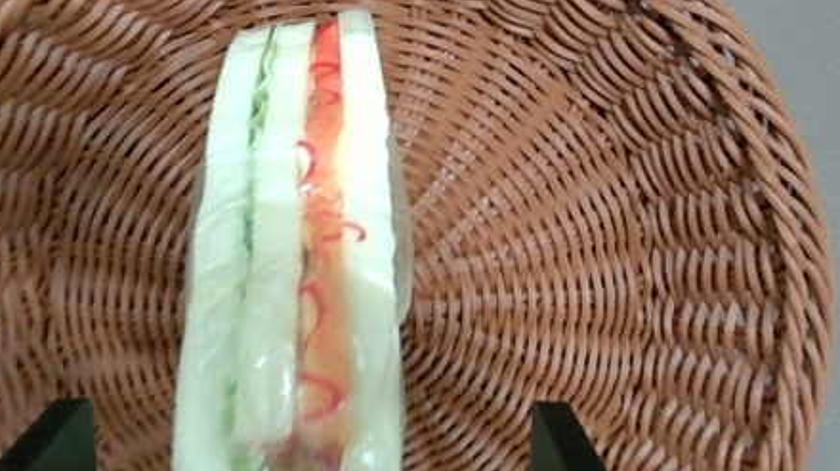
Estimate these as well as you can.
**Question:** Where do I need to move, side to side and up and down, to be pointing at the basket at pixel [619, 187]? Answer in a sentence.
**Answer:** The end effector points straight at the basket at pixel [619, 187] after shifting 100mm right and 31mm up.

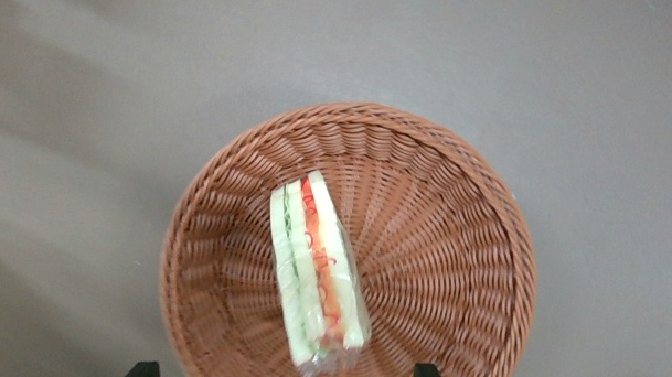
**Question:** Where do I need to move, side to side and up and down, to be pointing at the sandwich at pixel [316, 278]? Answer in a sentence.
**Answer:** The end effector points straight at the sandwich at pixel [316, 278] after shifting 9mm right and 1mm up.

